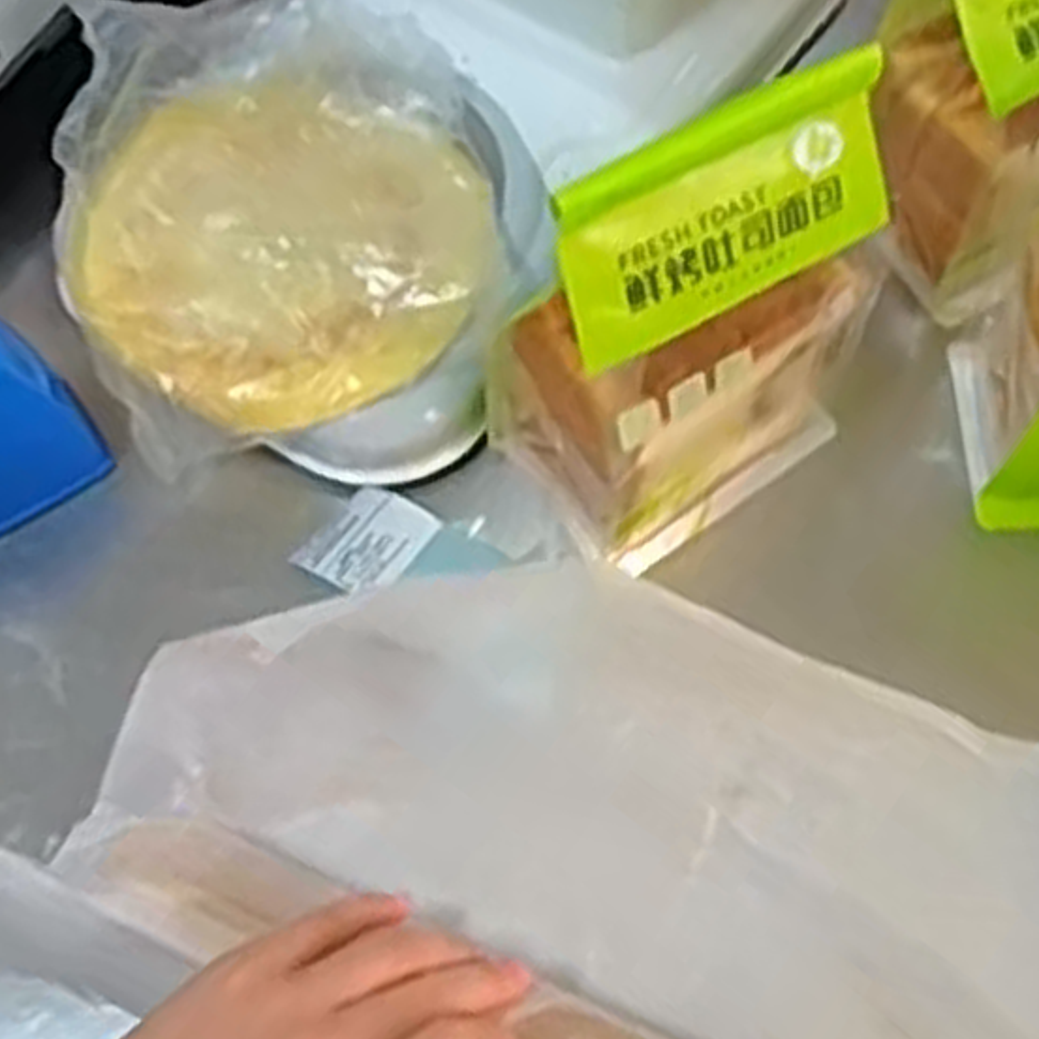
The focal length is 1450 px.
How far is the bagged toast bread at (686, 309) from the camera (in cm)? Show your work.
Edge pixels: (876, 46), (583, 548)
Real size ≈ 23.4 cm
Size in pixels = sqrt((876 - 583)^2 + (548 - 46)^2) = 581 px
Depth = focal length * real size / size in pixels = 1450 * 23.4 / 581 = 58.4 cm
